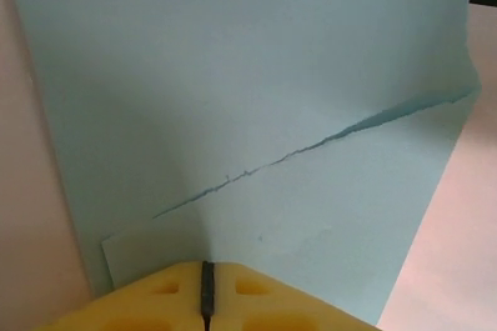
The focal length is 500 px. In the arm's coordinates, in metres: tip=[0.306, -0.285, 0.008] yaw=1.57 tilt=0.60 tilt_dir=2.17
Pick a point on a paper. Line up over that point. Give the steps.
Paper: at (227, 30)
Spot straight below the gripper: (202, 283)
Offset right in the image ≈ 0.006 m
Offset up in the image ≈ 0.048 m
Image right, in the arm's axes = (cos(yaw), sin(yaw)) = (cos(1.57), sin(1.57)) = (0.001, 1.000)
Image up, in the arm's axes = (-sin(yaw), cos(yaw)) = (-1.000, 0.001)
Move = offset right × image right + offset up × image up = 0.006 × (0.001, 1.000) + 0.048 × (-1.000, 0.001) = (-0.048, 0.006) m
Goal = tip + move = (0.306, -0.285) + (-0.048, 0.006) = (0.258, -0.279) m
Length of the move = √((-0.048)² + 0.006²) = 0.048 m
Already lined up (within 0.02 m)? 0.048 ≥ 0.02, so no
